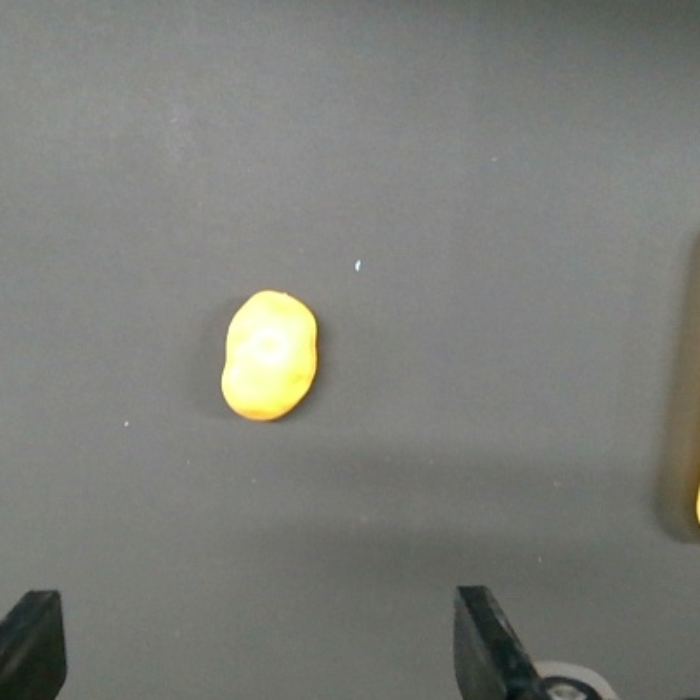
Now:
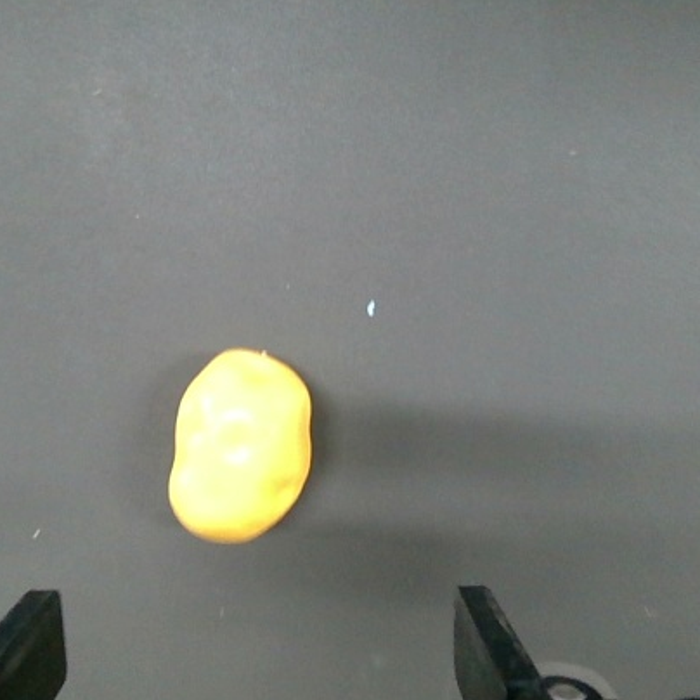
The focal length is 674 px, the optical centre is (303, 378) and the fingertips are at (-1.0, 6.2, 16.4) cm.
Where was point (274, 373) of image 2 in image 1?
[292, 305]
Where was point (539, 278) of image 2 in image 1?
[473, 245]
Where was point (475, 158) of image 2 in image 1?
[428, 163]
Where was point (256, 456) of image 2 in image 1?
[280, 358]
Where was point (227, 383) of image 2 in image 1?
[261, 311]
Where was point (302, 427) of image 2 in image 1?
[311, 341]
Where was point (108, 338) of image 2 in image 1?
[178, 285]
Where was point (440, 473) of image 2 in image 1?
[407, 379]
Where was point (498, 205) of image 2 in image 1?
[444, 195]
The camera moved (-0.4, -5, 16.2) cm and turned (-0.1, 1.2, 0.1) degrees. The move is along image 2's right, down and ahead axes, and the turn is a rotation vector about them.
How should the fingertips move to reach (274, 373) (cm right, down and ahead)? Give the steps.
In image 1: (292, 305)
Lens distortion: small
Corrected for the turn = (292, 305) rotated by (0.1, -1.2, -0.1) degrees = (278, 304)
Shift in y = 304 - 373 = -69 px
Pixels from centre = 304 - 378 = -74 px
Depth = (focal length × move down - pixels from centre × move ahead) / shift = (674 × (-5) - (-74) × 16.2) / (-69) = (-3370 - (-1198.8)) / (-69) = -2171.2 / (-69) = 31.5 cm
Right of the camera = (x - centre x) × depth / focal length = (274 - 303) × 31.5 / 674 = -1.4 cm
Down from the camera = (y - centre y) × depth / focal length = (373 - 378) × 31.5 / 674 = -0.2 cm
Offset = (right, down, depth) - fingertips = (-1.4, -0.2, 31.5) - (-1.0, 6.2, 16.4) = (-0.4, -6.4, 15.1) cm
Would closing now pinch that exact spot? no
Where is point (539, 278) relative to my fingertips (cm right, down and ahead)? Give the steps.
In image 1: (473, 245)
Lens distortion: small
Corrected for the turn = (473, 245) rotated by (0.1, -1.2, -0.1) degrees = (458, 244)
Shift in x = 458 - 539 = -81 px
Pixels from centre = 458 - 303 = 155 px
Depth = (focal length × move right - pixels from centre × move ahead) / shift = (674 × (-0.4) - 155 × 16.2) / (-81) = (-269.6 - 2511) / (-81) = -2780.6 / (-81) = 34.3 cm
Right of the camera = (x - centre x) × depth / focal length = (539 - 303) × 34.3 / 674 = 12.0 cm
Down from the camera = (y - centre y) × depth / focal length = (278 - 378) × 34.3 / 674 = -5.1 cm
Offset = (right, down, depth) - fingertips = (12.0, -5.1, 34.3) - (-1.0, 6.2, 16.4) = (13.0, -11.3, 17.9) cm
Would closing now pinch that exact spot? no
